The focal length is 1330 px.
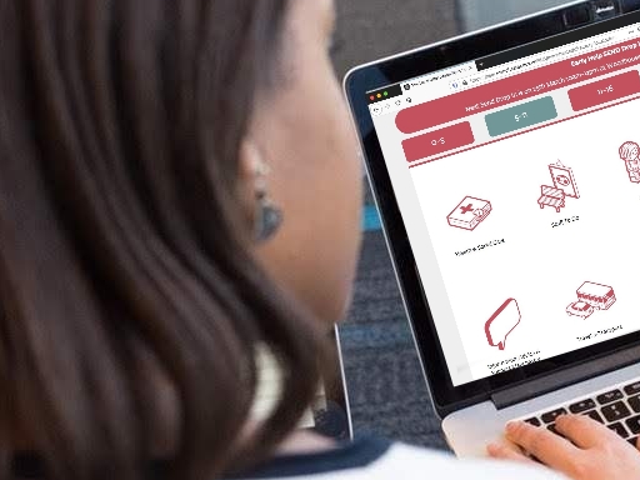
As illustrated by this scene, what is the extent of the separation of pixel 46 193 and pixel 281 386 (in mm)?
134

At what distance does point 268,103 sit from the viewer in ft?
1.94

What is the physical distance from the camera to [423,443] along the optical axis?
1.58m

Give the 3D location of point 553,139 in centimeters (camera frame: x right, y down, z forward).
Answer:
(18, -8, 102)

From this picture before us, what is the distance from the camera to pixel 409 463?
560 mm

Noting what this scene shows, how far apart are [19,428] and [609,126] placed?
617 millimetres

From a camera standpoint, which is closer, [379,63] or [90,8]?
[90,8]

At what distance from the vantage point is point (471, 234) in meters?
1.02

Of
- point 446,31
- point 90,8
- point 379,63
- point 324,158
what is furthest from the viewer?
point 446,31

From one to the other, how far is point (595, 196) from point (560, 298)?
3.3 inches

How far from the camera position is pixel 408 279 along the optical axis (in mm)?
1020

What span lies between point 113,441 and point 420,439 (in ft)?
3.57

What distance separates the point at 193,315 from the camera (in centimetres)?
54

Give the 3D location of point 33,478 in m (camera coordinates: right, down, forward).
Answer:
(-0.12, 0.10, 0.55)

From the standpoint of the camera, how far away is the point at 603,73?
1019 millimetres

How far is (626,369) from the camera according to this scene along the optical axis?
41.4 inches

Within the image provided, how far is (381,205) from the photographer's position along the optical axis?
3.36 ft

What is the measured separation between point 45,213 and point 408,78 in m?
0.52

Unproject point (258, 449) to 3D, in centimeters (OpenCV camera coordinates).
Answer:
(-3, 9, 56)

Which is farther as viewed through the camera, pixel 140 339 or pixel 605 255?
pixel 605 255

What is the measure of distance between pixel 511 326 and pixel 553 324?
0.11ft

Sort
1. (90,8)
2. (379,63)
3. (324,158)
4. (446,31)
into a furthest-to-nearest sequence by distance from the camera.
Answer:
(446,31) → (379,63) → (324,158) → (90,8)
